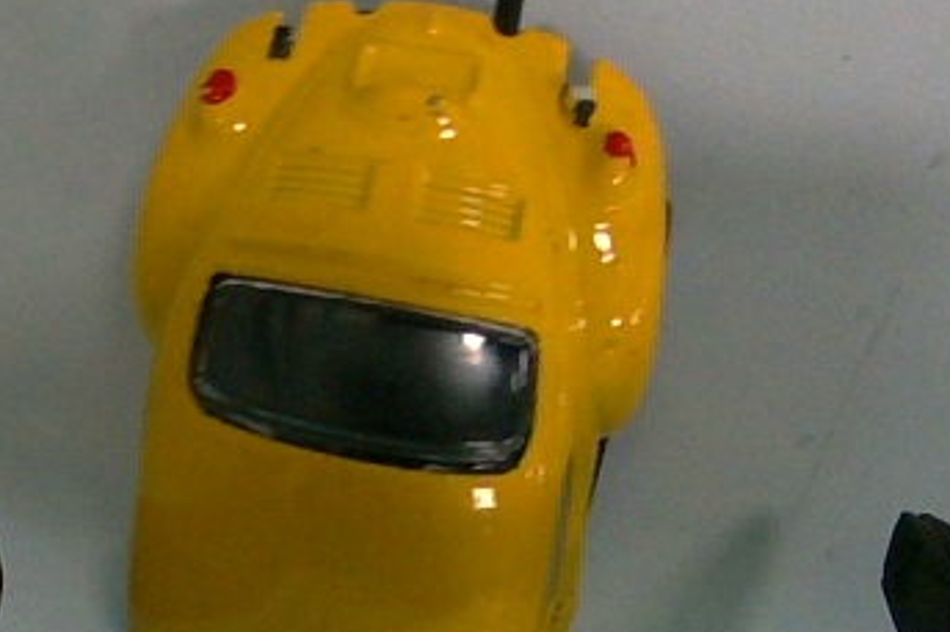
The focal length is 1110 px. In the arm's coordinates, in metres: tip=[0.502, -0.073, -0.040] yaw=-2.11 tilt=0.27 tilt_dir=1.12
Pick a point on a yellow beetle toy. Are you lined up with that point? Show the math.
Yellow beetle toy: at (385, 445)
Going straight down, the gripper lands at: (421, 524)
Offset right in the image ≈ -0.001 m
Offset up in the image ≈ 0.023 m
Image right, in the arm's axes = (cos(yaw), sin(yaw)) = (cos(-2.11), sin(-2.11)) = (-0.513, -0.858)
Image up, in the arm's axes = (-sin(yaw), cos(yaw)) = (0.858, -0.513)
Move = offset right × image right + offset up × image up = -0.001 × (-0.513, -0.858) + 0.023 × (0.858, -0.513) = (0.020, -0.011) m
New position = tip + move = (0.502, -0.073) + (0.020, -0.011) = (0.522, -0.084) m
Length of the move = √(0.020² + (-0.011)²) = 0.023 m
Lined up (within 0.02 m)? 0.023 ≥ 0.02, so no
